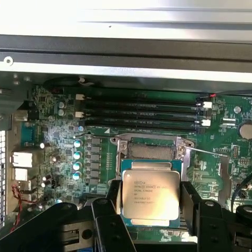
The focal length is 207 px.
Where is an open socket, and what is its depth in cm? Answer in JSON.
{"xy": [148, 149], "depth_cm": 25.5}
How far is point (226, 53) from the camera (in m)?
0.100
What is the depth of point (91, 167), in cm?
26.1
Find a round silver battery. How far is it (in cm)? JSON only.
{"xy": [248, 130], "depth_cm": 24.6}
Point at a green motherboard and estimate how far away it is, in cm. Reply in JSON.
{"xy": [225, 141], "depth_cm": 25.4}
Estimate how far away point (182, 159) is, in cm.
25.2
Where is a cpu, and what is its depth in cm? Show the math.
Position in the image: (149, 192)
Opposite edges: (148, 225), (150, 160)
Size in the image = sqrt((150 - 148)**2 + (225 - 160)**2) = 65 px
Actual size ~ 4.4 cm
Depth = focal length * actual size / size in the image = 207 * 4.4 / 65 = 14.0 cm
